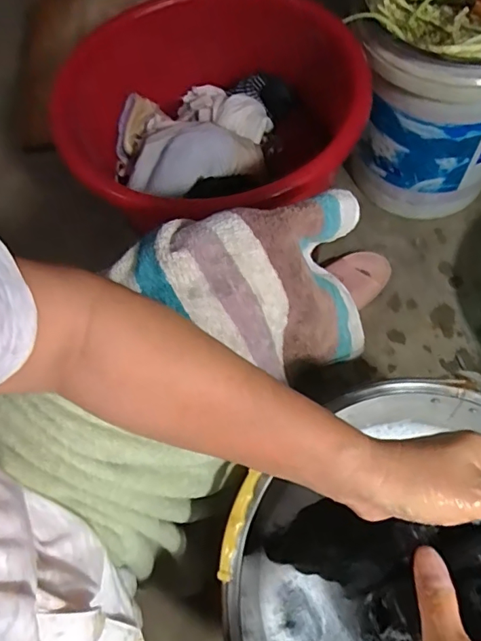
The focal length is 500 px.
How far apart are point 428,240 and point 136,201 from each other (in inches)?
22.12

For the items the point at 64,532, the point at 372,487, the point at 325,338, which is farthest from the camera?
the point at 325,338

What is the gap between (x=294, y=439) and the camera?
0.982 ft

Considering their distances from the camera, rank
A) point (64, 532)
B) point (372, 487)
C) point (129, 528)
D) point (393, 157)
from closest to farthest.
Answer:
point (372, 487), point (64, 532), point (129, 528), point (393, 157)

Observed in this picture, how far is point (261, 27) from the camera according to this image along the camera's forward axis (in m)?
0.594

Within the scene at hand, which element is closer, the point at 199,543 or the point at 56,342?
the point at 56,342

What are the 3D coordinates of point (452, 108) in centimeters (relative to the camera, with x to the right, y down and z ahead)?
(27.9, -27.9, 63.6)

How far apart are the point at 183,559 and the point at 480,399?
0.385m

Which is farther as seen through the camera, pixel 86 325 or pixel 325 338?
pixel 325 338

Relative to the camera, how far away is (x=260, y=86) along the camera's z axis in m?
0.707

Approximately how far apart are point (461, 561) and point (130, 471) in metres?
0.239

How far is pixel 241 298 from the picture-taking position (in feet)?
1.157

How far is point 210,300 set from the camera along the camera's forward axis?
1.155 feet

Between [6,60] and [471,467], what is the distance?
4.469 ft

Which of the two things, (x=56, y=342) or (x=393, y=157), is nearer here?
(x=56, y=342)

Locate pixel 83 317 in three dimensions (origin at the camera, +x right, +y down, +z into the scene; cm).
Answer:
(-9.0, -0.2, 29.2)

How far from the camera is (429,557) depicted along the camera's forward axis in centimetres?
29.5

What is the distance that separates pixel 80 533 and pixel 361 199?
72.4cm

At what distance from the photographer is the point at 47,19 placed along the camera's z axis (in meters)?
1.057

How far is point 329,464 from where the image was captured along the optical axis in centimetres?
29.3

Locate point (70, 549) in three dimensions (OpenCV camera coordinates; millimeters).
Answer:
(-117, 158, 353)

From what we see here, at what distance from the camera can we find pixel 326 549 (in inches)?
14.49

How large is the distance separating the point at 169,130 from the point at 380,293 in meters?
0.419
